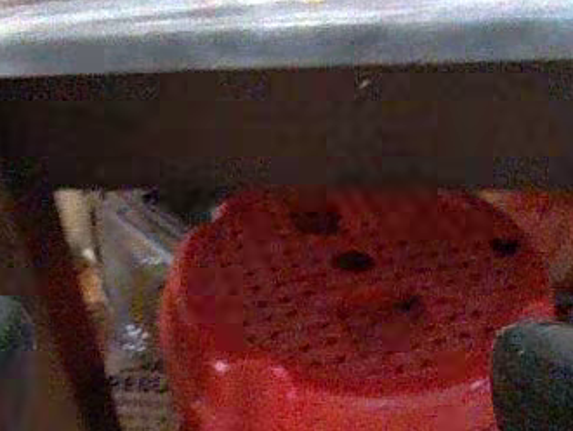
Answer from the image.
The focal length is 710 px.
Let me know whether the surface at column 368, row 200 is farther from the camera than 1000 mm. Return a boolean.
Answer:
False
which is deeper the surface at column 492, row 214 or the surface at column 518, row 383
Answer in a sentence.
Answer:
That would be the surface at column 492, row 214.
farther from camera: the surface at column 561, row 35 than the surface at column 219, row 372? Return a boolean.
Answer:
False
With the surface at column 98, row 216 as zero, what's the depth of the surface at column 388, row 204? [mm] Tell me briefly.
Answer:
About -244 mm.
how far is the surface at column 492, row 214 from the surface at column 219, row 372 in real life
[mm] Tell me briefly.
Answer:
Roughly 270 mm in a straight line.
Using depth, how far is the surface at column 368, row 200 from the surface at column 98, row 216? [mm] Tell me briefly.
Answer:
Around 383 mm, point to point.
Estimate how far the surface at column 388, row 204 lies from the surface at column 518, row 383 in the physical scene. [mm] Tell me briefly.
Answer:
Approximately 522 mm.
